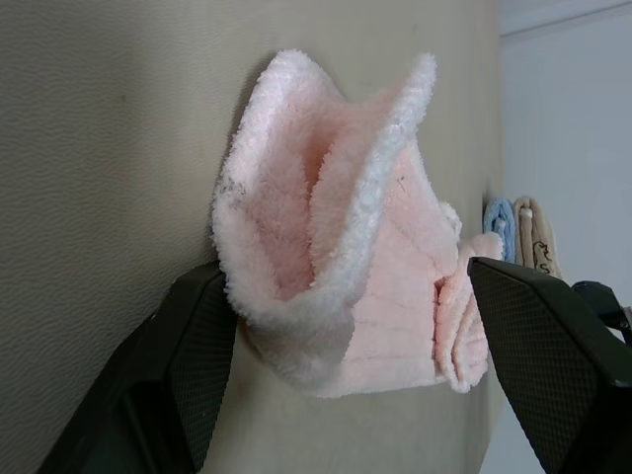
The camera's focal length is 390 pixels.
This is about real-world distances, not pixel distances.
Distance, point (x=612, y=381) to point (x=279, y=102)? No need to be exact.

That's roughly 9 centimeters.

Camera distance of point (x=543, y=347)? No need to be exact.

7 centimeters or so.

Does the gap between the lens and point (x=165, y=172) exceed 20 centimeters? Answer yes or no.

no

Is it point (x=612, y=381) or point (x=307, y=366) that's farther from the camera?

Point (x=307, y=366) sits farther back.

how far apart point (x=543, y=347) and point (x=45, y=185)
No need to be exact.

Estimated: 9 centimeters.

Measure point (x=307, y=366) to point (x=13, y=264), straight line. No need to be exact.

Somewhere around 6 centimeters.

